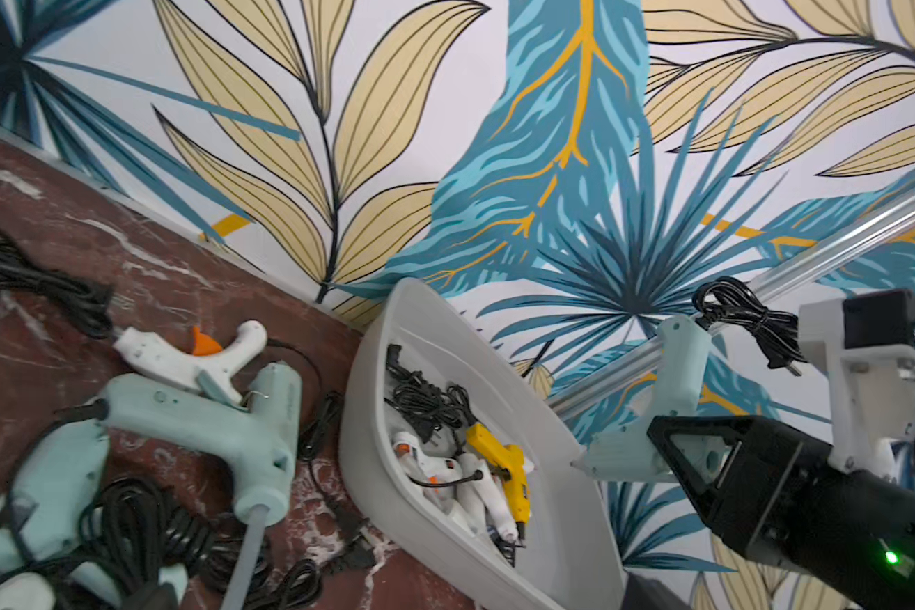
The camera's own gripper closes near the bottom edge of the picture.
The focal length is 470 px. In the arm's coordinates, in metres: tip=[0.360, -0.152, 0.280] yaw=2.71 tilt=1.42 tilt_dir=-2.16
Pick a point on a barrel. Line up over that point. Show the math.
Barrel: pixel (621, 457)
Going straight down, the gripper lands: below the picture
Gap right in the picture ~ 0.253 m
Gap up in the picture ~ 0.175 m
Picture right, in the arm's axes = (cos(yaw), sin(yaw)) = (cos(2.71), sin(2.71)) = (-0.908, 0.418)
Picture up, in the arm's axes = (-sin(yaw), cos(yaw)) = (-0.418, -0.908)
Move = gap right * picture right + gap up * picture up = 0.253 * (-0.908, 0.418) + 0.175 * (-0.418, -0.908) = (-0.303, -0.053) m
New position = tip + move = (0.360, -0.152) + (-0.303, -0.053) = (0.057, -0.205) m
Distance to move = sqrt((-0.303)**2 + (-0.053)**2) = 0.308 m
Lined up before moving (within 0.02 m)? 0.308 >= 0.02, so no
